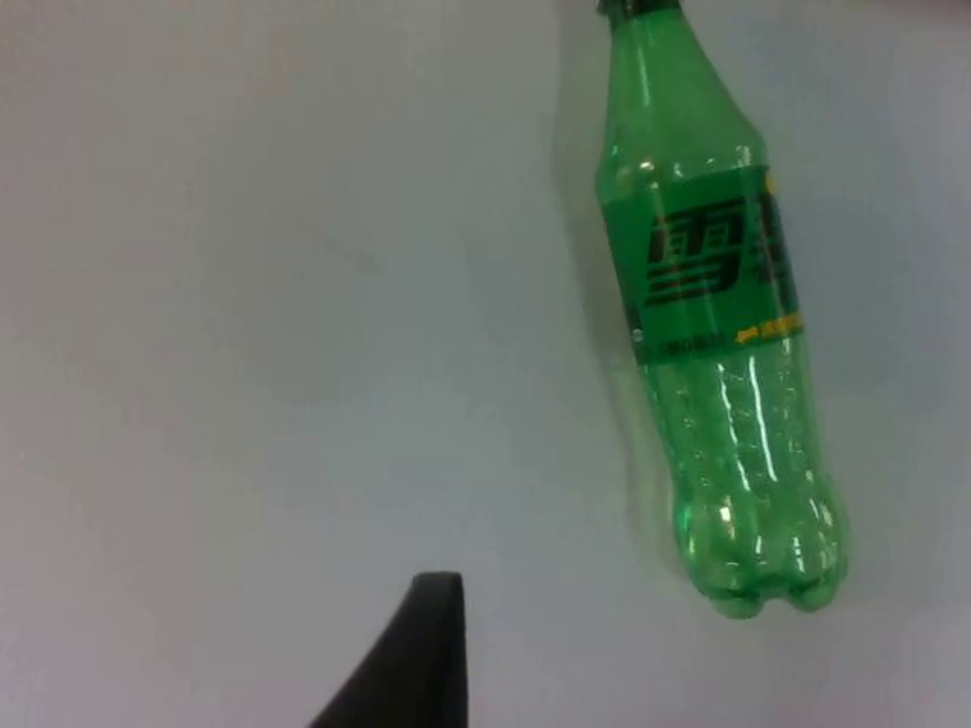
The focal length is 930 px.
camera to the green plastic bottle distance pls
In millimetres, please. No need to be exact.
317 mm
